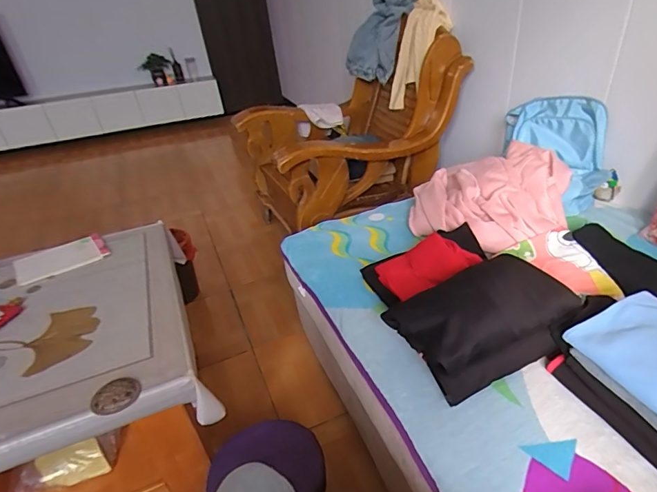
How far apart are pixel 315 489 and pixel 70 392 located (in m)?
0.509

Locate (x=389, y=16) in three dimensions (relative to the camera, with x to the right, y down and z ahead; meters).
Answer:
(0.264, -0.947, 1.857)

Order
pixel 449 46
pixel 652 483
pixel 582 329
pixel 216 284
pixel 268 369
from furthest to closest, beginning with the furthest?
pixel 216 284 → pixel 449 46 → pixel 268 369 → pixel 582 329 → pixel 652 483

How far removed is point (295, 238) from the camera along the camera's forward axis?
4.095 feet

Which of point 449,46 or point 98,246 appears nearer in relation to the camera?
point 98,246

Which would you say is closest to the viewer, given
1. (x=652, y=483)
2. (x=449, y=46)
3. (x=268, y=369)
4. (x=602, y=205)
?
(x=652, y=483)

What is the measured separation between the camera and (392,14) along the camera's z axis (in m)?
1.852

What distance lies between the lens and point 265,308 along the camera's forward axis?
1.671 m

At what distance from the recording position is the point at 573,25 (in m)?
1.536

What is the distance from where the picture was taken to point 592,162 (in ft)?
3.949

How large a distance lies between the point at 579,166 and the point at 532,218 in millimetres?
338

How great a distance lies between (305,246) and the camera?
1.208m

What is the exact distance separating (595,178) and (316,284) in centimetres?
83.4

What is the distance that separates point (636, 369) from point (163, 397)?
770 mm

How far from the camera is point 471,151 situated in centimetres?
189.1

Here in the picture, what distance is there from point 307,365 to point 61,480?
64.9cm

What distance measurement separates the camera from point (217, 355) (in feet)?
4.859

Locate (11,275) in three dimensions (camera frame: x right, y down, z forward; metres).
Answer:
(-0.756, 0.076, 1.147)

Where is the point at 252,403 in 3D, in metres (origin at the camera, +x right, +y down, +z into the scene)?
(-0.229, 0.488, 1.346)

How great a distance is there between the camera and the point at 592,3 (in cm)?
150.2

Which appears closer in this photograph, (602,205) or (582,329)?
(582,329)

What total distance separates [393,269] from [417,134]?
2.815 feet

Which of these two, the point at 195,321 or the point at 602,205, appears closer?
the point at 602,205
